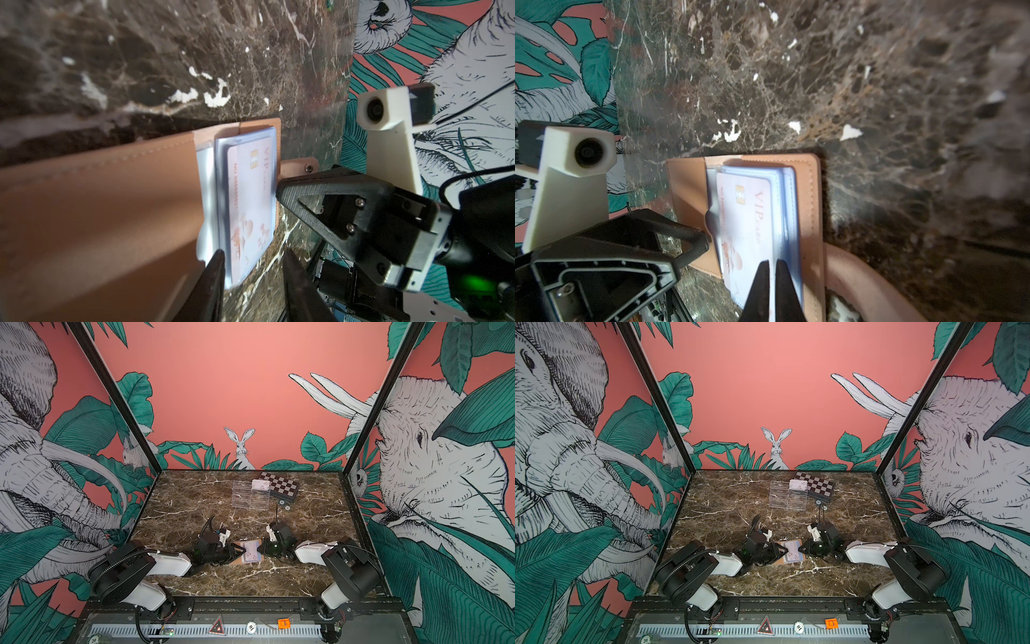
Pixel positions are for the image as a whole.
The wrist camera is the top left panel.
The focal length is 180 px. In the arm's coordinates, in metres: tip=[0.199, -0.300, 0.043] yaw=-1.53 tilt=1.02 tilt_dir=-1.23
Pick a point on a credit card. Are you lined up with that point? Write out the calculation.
Credit card: pixel (251, 195)
Going straight down, the gripper lands at: (216, 243)
Error right in the picture ≈ 0.031 m
Error up in the picture ≈ 0.018 m
Picture right, in the arm's axes = (cos(yaw), sin(yaw)) = (cos(-1.53), sin(-1.53)) = (0.041, -0.999)
Picture up, in the arm's axes = (-sin(yaw), cos(yaw)) = (0.999, 0.041)
Move = error right × picture right + error up × picture up = 0.031 × (0.041, -0.999) + 0.018 × (0.999, 0.041) = (0.019, -0.030) m
Target = tip + move = (0.199, -0.300) + (0.019, -0.030) = (0.218, -0.330) m
Length of the move = √(0.019² + (-0.030)²) = 0.036 m
Lined up (within 0.02 m)? 0.036 ≥ 0.02, so no
